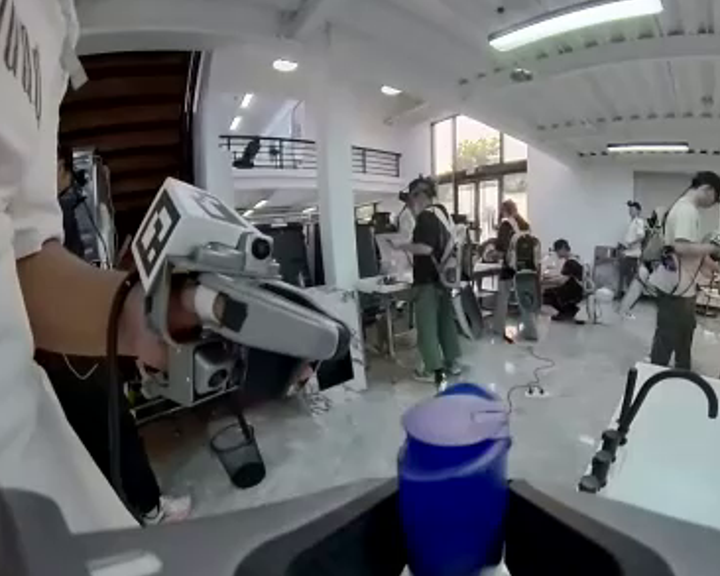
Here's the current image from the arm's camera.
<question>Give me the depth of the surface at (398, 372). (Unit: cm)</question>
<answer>~254.7 centimeters.</answer>
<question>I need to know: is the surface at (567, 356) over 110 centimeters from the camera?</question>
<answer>Yes.</answer>
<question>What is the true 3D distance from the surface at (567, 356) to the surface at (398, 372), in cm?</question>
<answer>~169.7 centimeters.</answer>
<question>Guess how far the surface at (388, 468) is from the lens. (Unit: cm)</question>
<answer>~139.8 centimeters.</answer>
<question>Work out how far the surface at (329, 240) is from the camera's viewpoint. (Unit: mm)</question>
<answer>~2573 millimeters.</answer>
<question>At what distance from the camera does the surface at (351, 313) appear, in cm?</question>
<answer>~215.7 centimeters.</answer>
